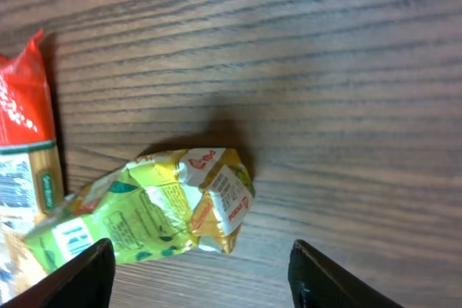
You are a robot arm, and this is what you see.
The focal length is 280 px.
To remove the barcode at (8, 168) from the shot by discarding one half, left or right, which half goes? Left.
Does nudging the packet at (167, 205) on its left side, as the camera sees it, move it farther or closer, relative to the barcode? Farther.
